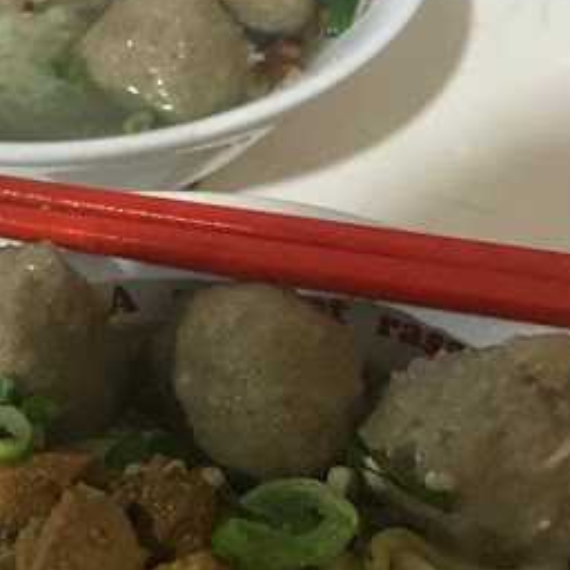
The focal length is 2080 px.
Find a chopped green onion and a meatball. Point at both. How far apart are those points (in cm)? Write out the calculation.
Chopped green onion: at (286, 531), depth: about 33.4 cm
Meatball: at (504, 450), depth: about 32.7 cm
Difference across the image: about 3.6 cm
Depth difference = 33.4 - 32.7 = 0.7 cm
Straight-line distance = sqrt(difference across the image^2 + depth difference^2) = sqrt(3.6^2 + 0.7^2) = 3.7 cm
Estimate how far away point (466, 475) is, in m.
0.329
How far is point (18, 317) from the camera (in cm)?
33.7
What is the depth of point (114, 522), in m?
0.326
